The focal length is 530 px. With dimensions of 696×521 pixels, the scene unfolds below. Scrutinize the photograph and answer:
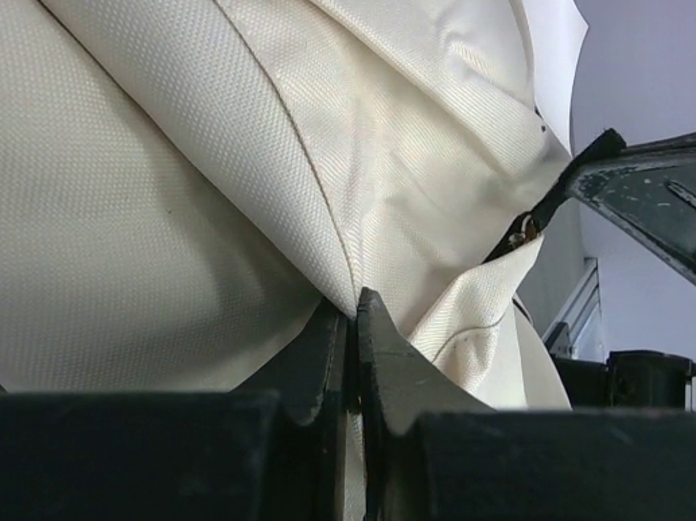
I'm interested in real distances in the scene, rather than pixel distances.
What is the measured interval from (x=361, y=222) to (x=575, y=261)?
2.137 ft

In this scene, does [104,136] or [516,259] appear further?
[516,259]

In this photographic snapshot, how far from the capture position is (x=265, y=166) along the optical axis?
0.445 ft

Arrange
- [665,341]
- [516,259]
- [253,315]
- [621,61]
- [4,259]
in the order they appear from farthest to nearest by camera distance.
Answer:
[665,341] → [621,61] → [516,259] → [253,315] → [4,259]

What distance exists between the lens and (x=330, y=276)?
0.14 m

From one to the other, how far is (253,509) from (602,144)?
0.21 m

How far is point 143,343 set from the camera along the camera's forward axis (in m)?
0.14

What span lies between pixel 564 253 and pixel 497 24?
0.51 meters

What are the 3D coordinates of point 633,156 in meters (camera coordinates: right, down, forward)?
(0.108, -0.039, 0.196)

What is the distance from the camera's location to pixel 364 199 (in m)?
0.18

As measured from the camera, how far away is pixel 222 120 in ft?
0.43

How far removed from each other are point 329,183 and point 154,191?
0.176ft

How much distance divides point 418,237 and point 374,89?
58 mm

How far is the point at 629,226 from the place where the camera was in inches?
8.08

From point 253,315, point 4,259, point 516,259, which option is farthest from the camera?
point 516,259

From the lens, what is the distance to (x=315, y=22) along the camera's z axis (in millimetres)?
173

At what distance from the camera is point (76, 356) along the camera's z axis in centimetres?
13.0

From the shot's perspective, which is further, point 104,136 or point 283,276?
point 283,276

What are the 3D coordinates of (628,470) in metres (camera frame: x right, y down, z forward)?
(0.017, 0.013, 0.032)

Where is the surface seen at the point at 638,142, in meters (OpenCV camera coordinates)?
(0.414, -0.168, 0.734)

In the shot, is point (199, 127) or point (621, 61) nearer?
point (199, 127)

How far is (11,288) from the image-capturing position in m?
0.12

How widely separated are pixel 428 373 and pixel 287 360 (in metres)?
0.03
